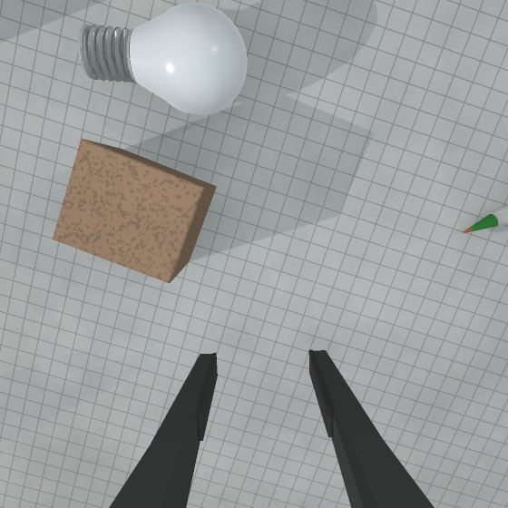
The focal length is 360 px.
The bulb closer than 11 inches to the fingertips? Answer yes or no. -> yes
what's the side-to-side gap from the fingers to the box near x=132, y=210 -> left by 2.5 inches
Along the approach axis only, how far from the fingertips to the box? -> 1.3 inches
